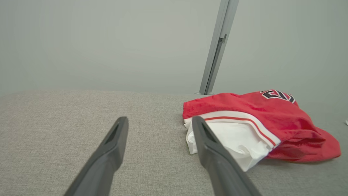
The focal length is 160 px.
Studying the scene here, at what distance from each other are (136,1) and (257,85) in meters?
0.645

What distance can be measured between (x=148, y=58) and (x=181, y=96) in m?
0.305

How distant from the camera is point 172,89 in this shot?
29.34 inches

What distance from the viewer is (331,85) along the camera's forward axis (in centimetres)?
84.1

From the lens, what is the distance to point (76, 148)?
8.94 inches

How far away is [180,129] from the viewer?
0.963 ft

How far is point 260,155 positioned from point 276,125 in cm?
5.4

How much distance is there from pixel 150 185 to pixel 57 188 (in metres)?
0.108

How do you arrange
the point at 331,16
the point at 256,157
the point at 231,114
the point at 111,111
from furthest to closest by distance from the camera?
the point at 331,16 → the point at 111,111 → the point at 231,114 → the point at 256,157

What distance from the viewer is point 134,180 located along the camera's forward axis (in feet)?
0.643

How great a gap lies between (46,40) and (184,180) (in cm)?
68.9

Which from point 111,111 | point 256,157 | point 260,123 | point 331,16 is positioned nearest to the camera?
point 256,157

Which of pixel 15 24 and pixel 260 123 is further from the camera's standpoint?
pixel 15 24

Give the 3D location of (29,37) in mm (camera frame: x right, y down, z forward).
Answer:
(-534, -225, 553)

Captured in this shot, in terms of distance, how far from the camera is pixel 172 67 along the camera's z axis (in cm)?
69.4

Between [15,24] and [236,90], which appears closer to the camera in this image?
[15,24]

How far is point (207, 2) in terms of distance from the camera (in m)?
0.592

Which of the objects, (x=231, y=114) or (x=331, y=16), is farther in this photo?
(x=331, y=16)

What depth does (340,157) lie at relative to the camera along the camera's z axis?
29.1 cm

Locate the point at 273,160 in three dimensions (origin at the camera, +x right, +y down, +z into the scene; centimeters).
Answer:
(15.4, 9.7, 25.7)

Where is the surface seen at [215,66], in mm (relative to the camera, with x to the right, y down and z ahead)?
(184, -136, 724)

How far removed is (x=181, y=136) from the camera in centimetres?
27.7

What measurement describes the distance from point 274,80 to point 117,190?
2.739 ft
